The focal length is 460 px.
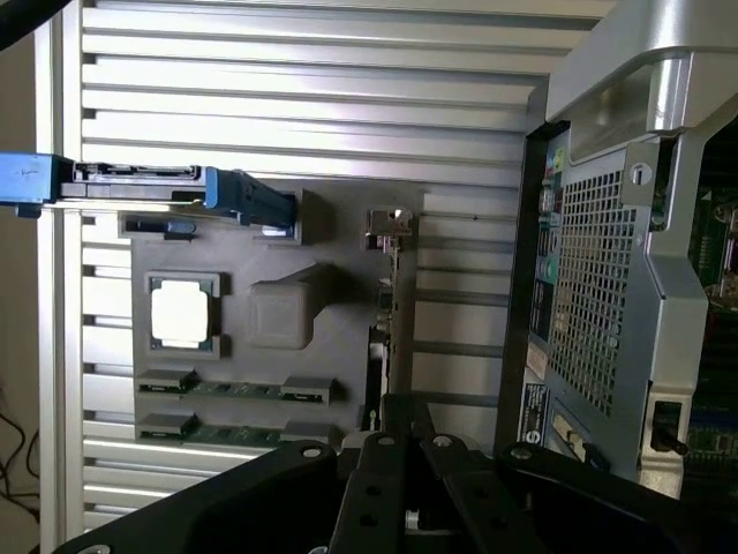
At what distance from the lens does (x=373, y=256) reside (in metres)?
0.337

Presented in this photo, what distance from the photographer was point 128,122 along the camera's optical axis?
345 mm

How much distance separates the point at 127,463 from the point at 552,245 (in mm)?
372

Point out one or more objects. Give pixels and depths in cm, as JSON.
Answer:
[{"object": "case wall", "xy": [623, 289], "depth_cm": 19.6}, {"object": "gpu", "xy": [385, 294], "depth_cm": 27.0}]

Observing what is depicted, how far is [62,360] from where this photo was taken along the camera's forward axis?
0.368 m

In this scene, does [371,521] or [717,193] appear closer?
[371,521]

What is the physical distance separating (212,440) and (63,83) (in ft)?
0.970

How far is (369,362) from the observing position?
10.62 inches

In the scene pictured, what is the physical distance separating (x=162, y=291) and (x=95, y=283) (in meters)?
0.066

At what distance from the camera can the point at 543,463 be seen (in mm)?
100

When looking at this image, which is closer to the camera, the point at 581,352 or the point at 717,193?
the point at 581,352

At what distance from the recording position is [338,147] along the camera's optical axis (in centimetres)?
33.6

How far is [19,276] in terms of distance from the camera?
1249mm

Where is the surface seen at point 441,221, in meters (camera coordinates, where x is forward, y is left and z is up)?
(0.337, -0.054, 0.045)

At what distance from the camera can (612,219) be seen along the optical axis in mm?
211

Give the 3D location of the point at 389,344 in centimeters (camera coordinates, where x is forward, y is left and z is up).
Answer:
(26.8, -1.2, -3.7)

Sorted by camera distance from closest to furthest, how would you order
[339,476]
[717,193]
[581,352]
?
1. [339,476]
2. [581,352]
3. [717,193]

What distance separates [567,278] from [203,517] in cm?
23.4
